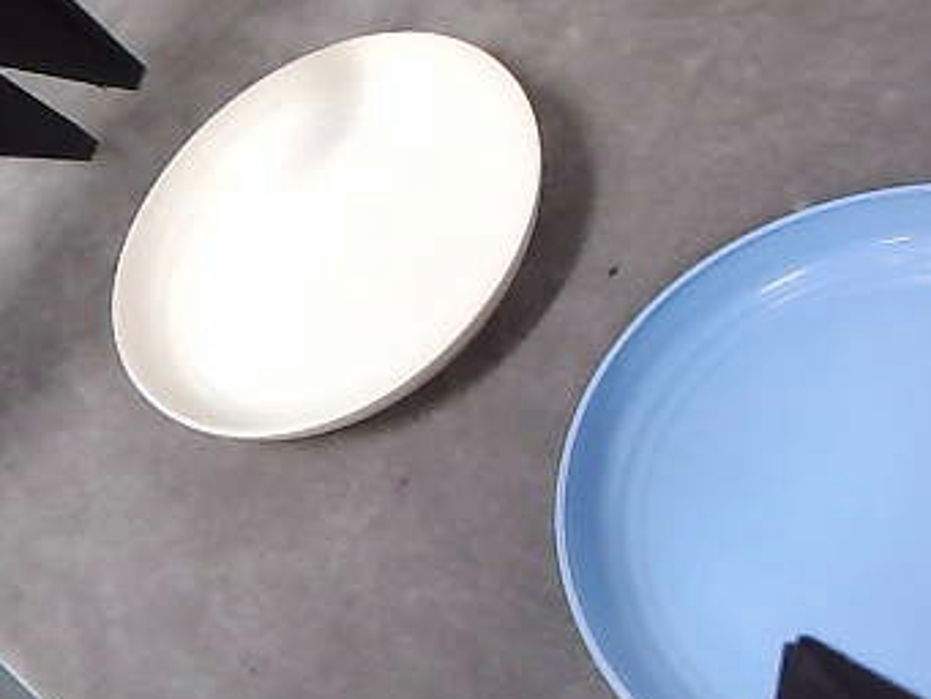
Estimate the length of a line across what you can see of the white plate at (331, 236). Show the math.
Actual size ≈ 19.6 cm
Edges: (158, 412), (503, 66)
Size in pixels = √((503 − 158)² + (412 − 66)²) = 489 px
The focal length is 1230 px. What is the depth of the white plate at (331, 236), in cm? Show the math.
Distance from the camera = focal length × actual size / size in pixels = 1230 × 19.6 / 489 = 49.3 cm
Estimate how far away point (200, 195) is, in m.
0.562
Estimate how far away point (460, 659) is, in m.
0.408
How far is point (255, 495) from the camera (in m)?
0.486
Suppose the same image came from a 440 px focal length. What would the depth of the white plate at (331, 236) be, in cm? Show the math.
Distance from the camera = focal length × actual size / size in pixels = 440 × 19.6 / 489 = 17.6 cm
